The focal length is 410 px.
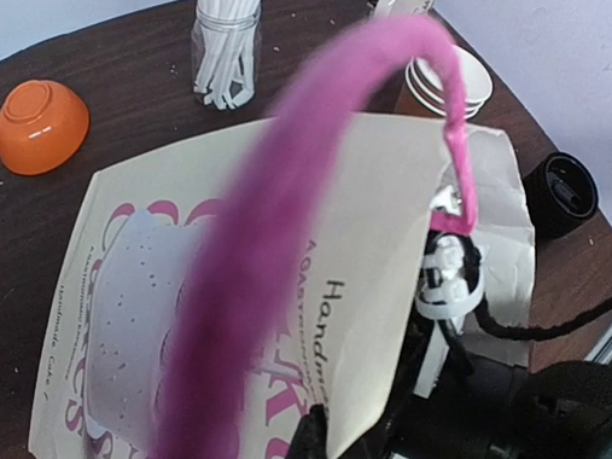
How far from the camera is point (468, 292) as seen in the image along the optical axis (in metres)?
0.143

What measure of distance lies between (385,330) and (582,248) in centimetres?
51.6

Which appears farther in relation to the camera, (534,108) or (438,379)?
(534,108)

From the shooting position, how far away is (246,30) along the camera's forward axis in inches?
13.98

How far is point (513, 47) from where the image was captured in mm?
584

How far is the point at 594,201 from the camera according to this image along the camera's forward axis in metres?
0.398

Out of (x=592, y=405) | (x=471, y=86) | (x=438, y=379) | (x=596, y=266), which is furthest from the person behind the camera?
(x=596, y=266)

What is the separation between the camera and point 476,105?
14.51 inches

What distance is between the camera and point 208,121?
0.434 m

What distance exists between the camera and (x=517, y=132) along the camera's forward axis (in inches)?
20.69

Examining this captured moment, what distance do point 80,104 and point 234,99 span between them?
179 millimetres

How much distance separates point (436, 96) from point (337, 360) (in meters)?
0.337

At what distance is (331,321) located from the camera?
98mm

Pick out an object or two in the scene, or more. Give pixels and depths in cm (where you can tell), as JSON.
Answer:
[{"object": "blurred pink handle", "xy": [290, 224]}, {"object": "orange bowl", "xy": [42, 127], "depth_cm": 34.8}]

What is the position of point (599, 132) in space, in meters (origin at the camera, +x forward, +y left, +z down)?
(0.503, -0.454, -0.150)

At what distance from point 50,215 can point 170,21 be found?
1.040 ft

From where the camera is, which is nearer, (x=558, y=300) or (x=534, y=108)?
(x=558, y=300)

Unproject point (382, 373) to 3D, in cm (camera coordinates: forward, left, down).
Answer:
(8.2, -1.6, 3.1)
